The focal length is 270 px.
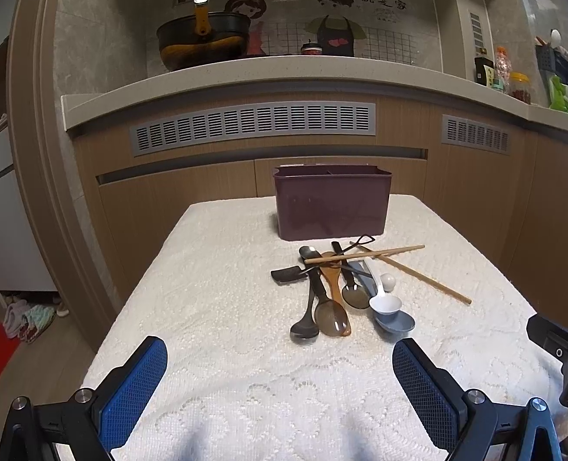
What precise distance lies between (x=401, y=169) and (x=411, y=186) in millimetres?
56

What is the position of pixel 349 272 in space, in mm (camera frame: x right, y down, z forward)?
(84, 53, 331)

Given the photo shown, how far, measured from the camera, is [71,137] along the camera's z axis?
1.757ft

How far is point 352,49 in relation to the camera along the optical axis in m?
0.958

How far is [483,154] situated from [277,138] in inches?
23.30

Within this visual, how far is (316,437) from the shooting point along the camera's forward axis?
147 mm

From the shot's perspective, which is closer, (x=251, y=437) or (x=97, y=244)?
(x=251, y=437)

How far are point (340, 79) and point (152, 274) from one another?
545mm

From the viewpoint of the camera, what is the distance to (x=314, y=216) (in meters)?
0.411

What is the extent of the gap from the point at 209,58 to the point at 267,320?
764mm

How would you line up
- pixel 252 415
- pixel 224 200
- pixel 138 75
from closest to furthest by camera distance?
pixel 252 415
pixel 224 200
pixel 138 75

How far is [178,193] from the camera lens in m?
0.637

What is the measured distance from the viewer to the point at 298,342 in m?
0.237

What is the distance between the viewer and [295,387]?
190 mm

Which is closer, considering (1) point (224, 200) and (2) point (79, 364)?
(1) point (224, 200)

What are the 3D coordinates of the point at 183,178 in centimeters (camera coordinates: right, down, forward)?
(-24.7, -13.3, 62.2)

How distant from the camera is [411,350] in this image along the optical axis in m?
0.091
